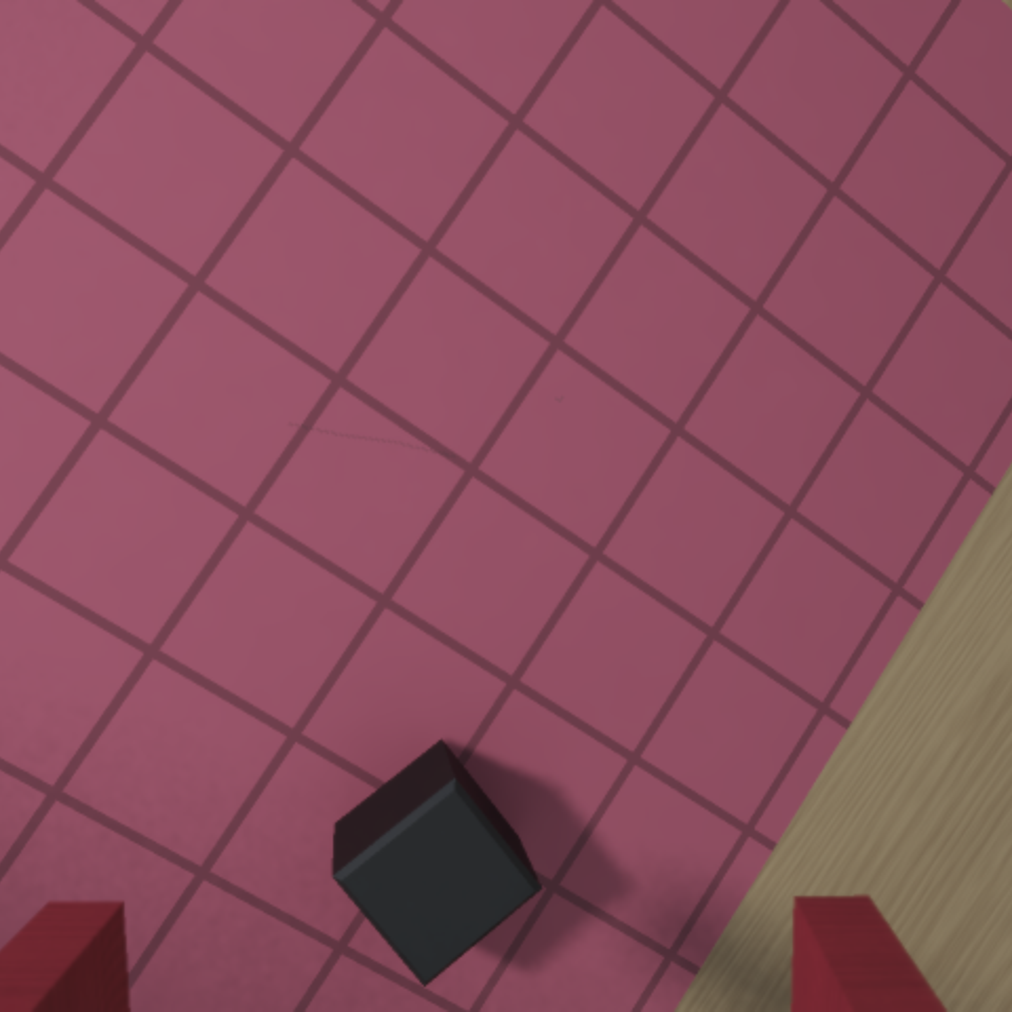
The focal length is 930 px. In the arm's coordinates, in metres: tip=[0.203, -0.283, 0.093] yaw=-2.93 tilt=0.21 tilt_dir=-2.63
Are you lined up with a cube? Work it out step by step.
Cube: pixel (431, 863)
Where the gripper would land: (404, 705)
Offset right in the picture ≈ 0.004 m
Offset up in the picture ≈ -0.026 m
Picture right, in the arm's axes = (cos(yaw), sin(yaw)) = (cos(-2.93), sin(-2.93)) = (-0.978, -0.210)
Picture up, in the arm's axes = (-sin(yaw), cos(yaw)) = (0.210, -0.978)
Move = offset right × picture right + offset up × picture up = 0.004 × (-0.978, -0.210) + (-0.026) × (0.210, -0.978) = (-0.009, 0.025) m
Goal = tip + move = (0.203, -0.283) + (-0.009, 0.025) = (0.194, -0.258) m
Length of the move = √((-0.009)² + 0.025²) = 0.027 m
Lined up (within 0.02 m)? 0.027 ≥ 0.02, so no
